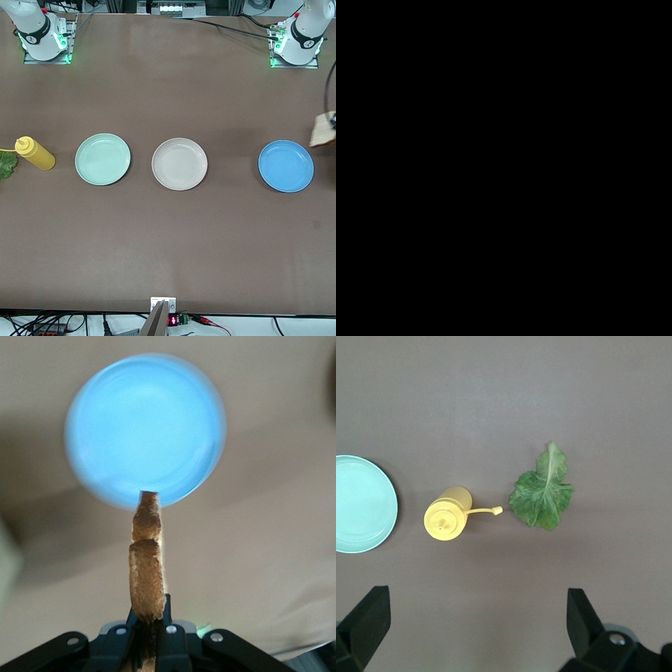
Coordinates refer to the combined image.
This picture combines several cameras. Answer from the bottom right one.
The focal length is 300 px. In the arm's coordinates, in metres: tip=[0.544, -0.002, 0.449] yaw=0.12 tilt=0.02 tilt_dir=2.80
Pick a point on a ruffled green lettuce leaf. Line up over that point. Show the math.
Ruffled green lettuce leaf: pixel (542, 492)
Going straight down, the gripper lands at: (498, 491)
Gap right in the image ≈ 0.086 m
Gap up in the image ≈ 0.001 m
Image right, in the arm's axes = (cos(yaw), sin(yaw)) = (cos(0.12), sin(0.12)) = (0.993, 0.120)
Image up, in the arm's axes = (-sin(yaw), cos(yaw)) = (-0.120, 0.993)
Move = gap right * image right + gap up * image up = 0.086 * (0.993, 0.120) + 0.001 * (-0.120, 0.993) = (0.085, 0.011) m
Goal = tip + move = (0.544, -0.002) + (0.085, 0.011) = (0.629, 0.009) m
Distance to move = sqrt(0.085^2 + 0.011^2) = 0.086 m
Lined up to begin with (within 0.02 m)? 0.086 >= 0.02, so no
